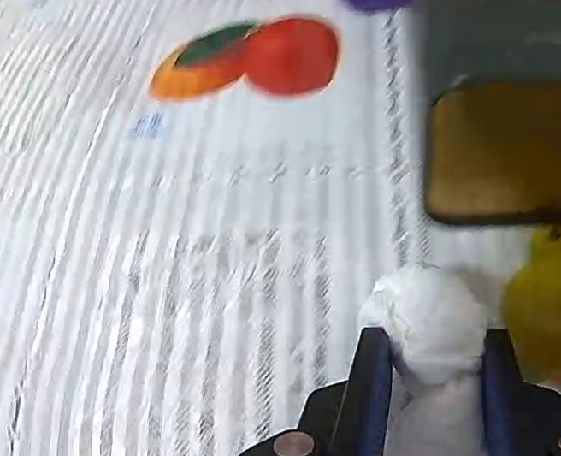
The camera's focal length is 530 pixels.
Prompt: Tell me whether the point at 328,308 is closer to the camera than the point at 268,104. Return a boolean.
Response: True

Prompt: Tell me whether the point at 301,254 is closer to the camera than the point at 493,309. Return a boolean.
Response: False

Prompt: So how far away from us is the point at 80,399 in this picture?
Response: 15.0 cm

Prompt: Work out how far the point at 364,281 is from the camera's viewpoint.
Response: 15.3 cm

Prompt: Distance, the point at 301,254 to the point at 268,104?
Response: 6.7 cm

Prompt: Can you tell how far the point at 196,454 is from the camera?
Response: 13.5 cm

